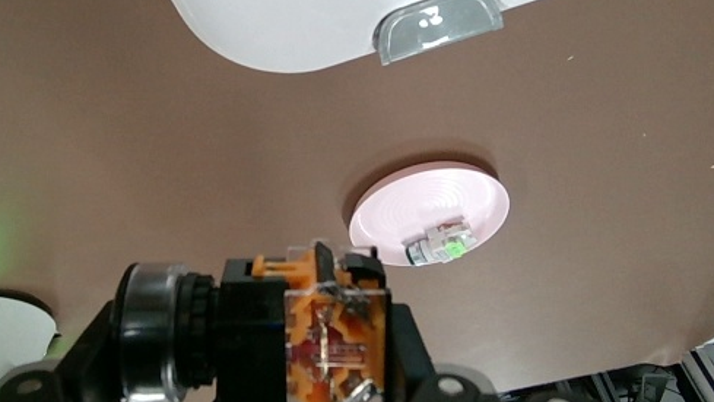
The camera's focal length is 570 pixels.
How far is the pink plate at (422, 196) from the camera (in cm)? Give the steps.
Real size ≈ 17.9 cm
Edges: (351, 233), (503, 187)
Size in pixels = √((503 − 351)² + (233 − 187)²) = 159 px
Distance from the camera = focal length × real size ÷ size in pixels = 570 × 17.9 ÷ 159 = 64.2 cm
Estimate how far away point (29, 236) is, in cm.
63.2
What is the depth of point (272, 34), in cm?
28.3
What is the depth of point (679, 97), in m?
0.568
